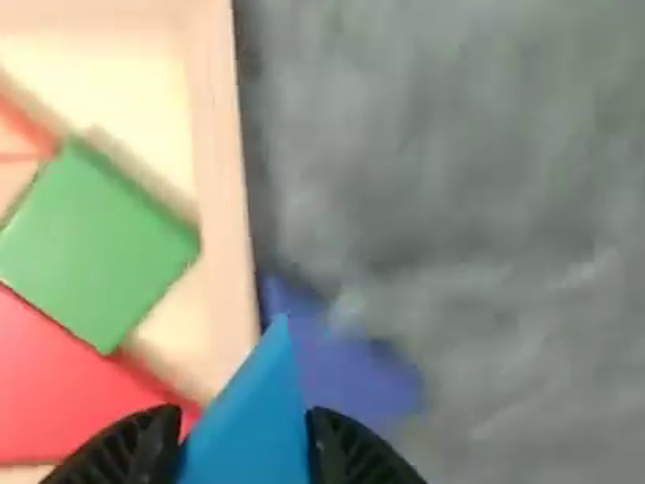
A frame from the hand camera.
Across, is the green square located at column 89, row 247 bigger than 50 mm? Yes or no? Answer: No.
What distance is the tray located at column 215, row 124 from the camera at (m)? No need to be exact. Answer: Approx. 0.16 m.
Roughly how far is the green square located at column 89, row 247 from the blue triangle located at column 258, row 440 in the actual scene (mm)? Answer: Approx. 72 mm.
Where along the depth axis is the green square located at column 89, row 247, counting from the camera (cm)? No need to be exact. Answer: Approx. 17 cm.
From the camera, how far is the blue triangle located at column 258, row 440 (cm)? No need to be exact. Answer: Approx. 12 cm.
